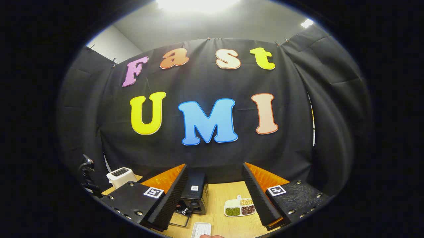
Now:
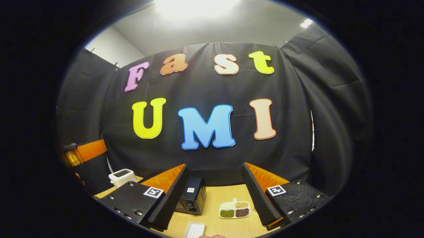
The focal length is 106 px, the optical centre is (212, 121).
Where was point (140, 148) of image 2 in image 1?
[139, 145]
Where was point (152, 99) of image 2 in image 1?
[151, 93]
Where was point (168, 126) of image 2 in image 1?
[168, 121]
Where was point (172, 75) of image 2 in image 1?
[172, 69]
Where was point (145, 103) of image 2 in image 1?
[144, 97]
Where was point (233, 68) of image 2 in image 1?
[234, 63]
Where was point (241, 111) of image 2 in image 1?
[244, 105]
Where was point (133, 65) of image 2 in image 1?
[131, 61]
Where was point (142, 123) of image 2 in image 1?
[140, 118]
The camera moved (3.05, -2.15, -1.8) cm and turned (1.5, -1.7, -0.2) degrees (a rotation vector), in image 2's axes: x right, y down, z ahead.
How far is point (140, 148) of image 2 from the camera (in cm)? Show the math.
In image 1: (139, 145)
Lens distortion: too large to triangulate
Estimated depth ≈ 64.3 cm
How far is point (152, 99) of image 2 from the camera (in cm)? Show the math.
In image 1: (151, 93)
Lens distortion: too large to triangulate
Estimated depth ≈ 66.5 cm
